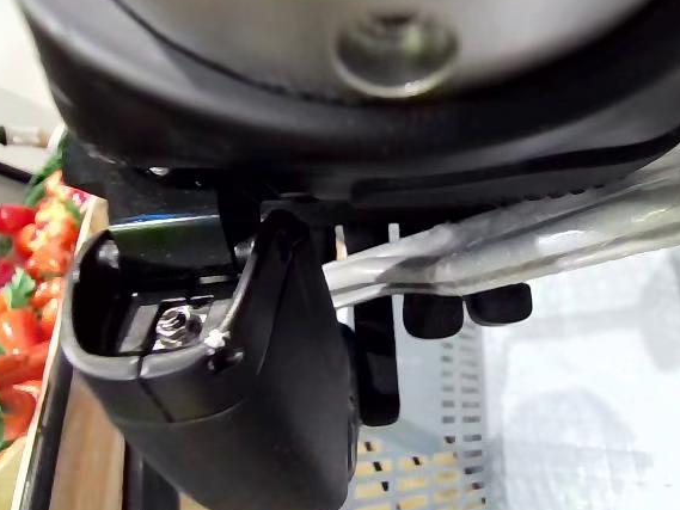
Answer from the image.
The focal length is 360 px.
Taking the spot at column 345, row 215 as the closer one, how much farther is the spot at column 457, row 426 in inches? Digits only.
7.3
